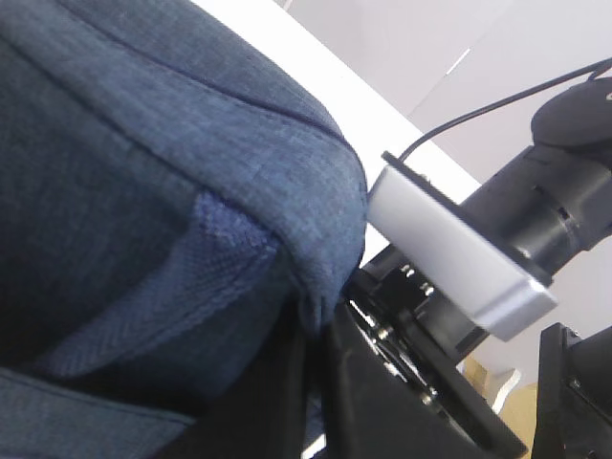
Give me the range from the camera to pixel (383,380). (in centimeters) -> 8.3 cm
Along the camera's depth axis, how much farther is pixel (301,339) than pixel (285,404), in centimeters? -> 2.2 cm
Which one is less deep in the scene, pixel (294,401) or pixel (567,379)? -> pixel (294,401)
Less than 11 cm from the camera: is that where pixel (239,402) is? (Y/N) -> Y
How far back from the lens is pixel (286,404), in centimeters? -> 7.5 cm
Using depth, how far is pixel (286,404) from pixel (294,401), in centimeters? -> 0.2 cm
